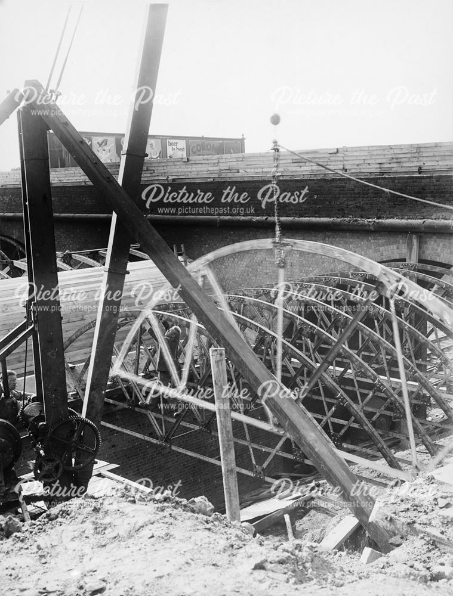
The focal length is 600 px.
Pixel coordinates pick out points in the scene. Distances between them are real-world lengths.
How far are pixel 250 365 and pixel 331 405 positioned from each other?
29.1ft

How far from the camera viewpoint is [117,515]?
14.0ft

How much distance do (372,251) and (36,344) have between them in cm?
779

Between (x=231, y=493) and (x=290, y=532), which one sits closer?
(x=231, y=493)

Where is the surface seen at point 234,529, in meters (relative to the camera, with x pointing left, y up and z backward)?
(-0.05, -1.59, -4.11)

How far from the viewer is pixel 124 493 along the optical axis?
464 cm

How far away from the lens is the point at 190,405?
8.66m

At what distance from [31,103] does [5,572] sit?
351cm

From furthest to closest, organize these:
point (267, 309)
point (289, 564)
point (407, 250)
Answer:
point (407, 250) → point (267, 309) → point (289, 564)

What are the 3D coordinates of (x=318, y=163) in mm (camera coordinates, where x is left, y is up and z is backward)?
(-1832, 2695, -11961)

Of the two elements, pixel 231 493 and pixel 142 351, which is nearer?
pixel 231 493

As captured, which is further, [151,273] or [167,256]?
[151,273]

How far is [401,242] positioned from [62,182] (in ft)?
35.5

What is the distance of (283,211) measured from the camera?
42.6 ft

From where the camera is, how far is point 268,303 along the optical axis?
875cm

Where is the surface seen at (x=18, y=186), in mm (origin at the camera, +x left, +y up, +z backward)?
(6761, 3643, -19531)

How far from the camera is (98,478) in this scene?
671 centimetres

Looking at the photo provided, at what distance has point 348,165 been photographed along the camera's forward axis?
461 inches

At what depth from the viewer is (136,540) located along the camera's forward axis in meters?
3.88

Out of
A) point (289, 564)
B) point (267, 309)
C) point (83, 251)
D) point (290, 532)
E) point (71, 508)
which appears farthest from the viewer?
point (83, 251)

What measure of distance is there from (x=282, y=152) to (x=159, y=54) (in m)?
7.87

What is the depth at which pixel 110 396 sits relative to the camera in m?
10.9

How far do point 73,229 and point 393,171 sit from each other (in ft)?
33.9
